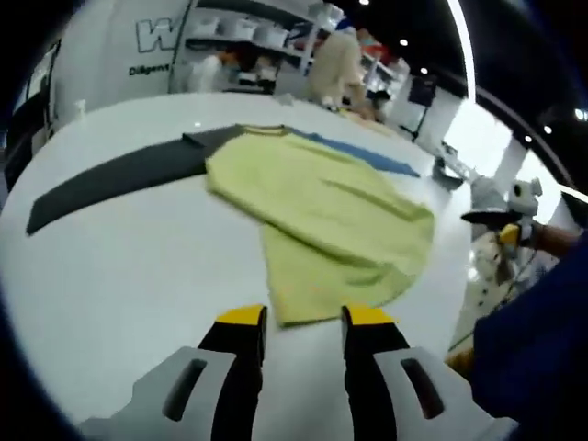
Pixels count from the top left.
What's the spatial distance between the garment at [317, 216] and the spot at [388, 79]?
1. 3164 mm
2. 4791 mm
2
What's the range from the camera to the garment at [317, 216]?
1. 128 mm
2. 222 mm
2
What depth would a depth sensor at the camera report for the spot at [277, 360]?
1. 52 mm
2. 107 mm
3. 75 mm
2
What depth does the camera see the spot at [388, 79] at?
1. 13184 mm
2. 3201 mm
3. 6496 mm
2
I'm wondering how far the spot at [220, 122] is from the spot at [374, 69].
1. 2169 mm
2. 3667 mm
2
